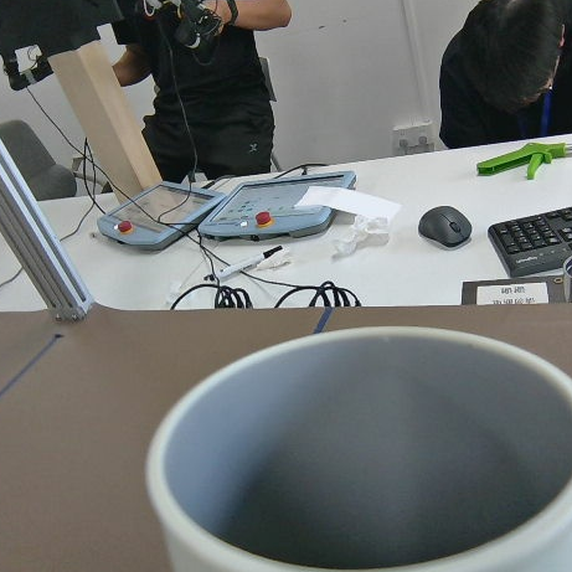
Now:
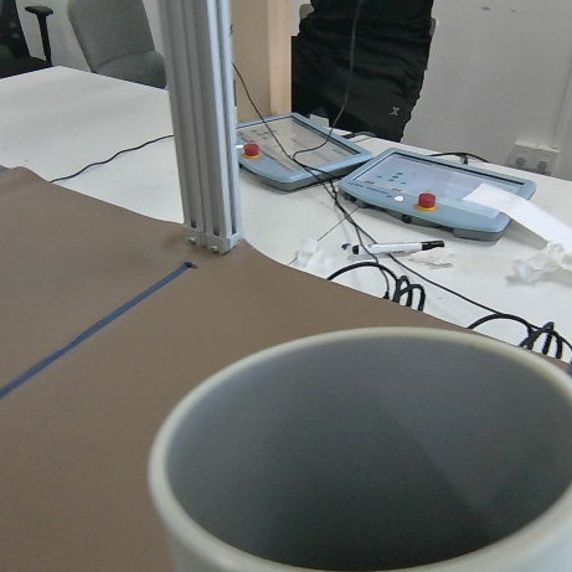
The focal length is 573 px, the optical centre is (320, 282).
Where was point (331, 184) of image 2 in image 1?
[197, 230]
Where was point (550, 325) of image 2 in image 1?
[328, 283]
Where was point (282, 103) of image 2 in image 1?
[151, 177]
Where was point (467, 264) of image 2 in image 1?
[302, 257]
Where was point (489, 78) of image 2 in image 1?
[349, 83]
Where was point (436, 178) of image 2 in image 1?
[275, 195]
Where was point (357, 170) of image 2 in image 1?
[213, 212]
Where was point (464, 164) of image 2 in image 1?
[302, 175]
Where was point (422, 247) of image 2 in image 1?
[264, 256]
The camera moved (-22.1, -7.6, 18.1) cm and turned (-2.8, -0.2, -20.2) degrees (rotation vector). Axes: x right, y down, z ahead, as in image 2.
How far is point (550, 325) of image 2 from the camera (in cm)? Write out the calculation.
In image 1: (328, 283)
Lens distortion: small
With the camera's turn undone = (328, 283) rotated by (2.8, 0.2, 20.2) degrees = (334, 259)
Parallax in x = 334 - 550 = -216 px
Pixels from centre = 334 - 320 = 14 px
Depth = (focal length * move right - pixels from centre * move ahead) / parallax = (573 * (-22.1) - 14 * 18.1) / (-216) = (-12663.3 - 253.4) / (-216) = -12916.7 / (-216) = 59.8 cm
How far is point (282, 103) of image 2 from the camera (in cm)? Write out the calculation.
In image 1: (151, 177)
Lens distortion: small
With the camera's turn undone = (151, 177) rotated by (2.8, 0.2, 20.2) degrees = (203, 96)
Parallax in x = 203 - 282 = -79 px
Pixels from centre = 203 - 320 = -117 px
Depth = (focal length * move right - pixels from centre * move ahead) / parallax = (573 * (-22.1) - (-117) * 18.1) / (-79) = (-12663.3 - (-2117.7)) / (-79) = -10545.6 / (-79) = 133.5 cm
